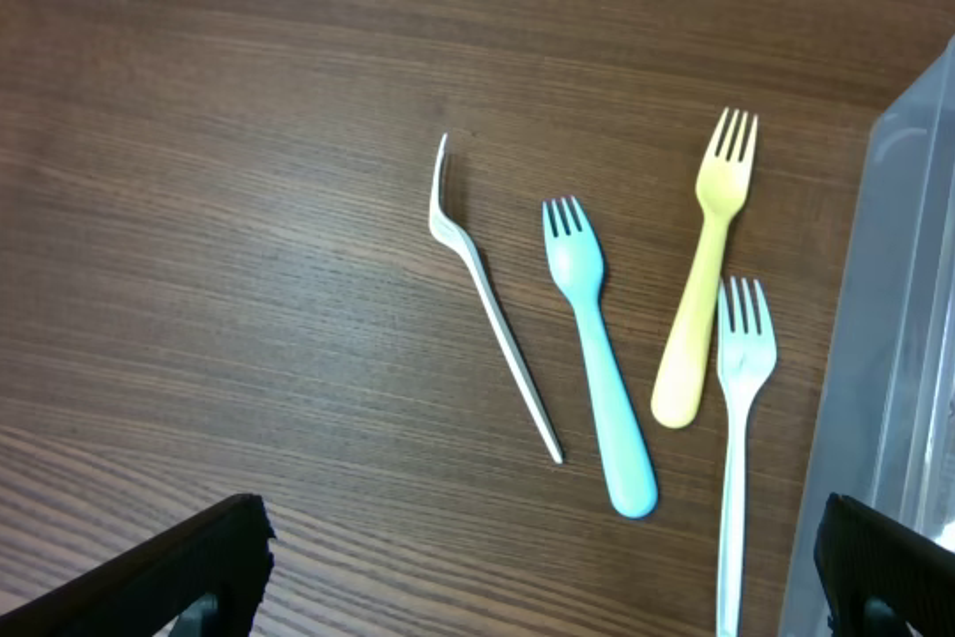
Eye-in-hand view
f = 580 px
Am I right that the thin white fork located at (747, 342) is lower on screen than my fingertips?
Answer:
No.
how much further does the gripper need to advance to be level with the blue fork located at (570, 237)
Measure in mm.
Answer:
Approx. 195mm.
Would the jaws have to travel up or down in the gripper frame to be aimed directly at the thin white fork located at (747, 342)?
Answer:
It's down.
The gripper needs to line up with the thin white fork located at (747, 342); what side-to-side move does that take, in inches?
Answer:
3.7in right or so.
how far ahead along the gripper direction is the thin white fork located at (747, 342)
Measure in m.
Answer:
0.163m from the fingertips.
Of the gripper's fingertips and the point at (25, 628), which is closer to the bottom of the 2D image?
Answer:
The point at (25, 628) is nearer the bottom of the 2D image than the gripper's fingertips.
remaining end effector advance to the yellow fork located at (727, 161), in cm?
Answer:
Looks like 22.2cm.
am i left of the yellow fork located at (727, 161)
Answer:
Yes
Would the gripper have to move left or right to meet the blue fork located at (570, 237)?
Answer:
I'm going with right.
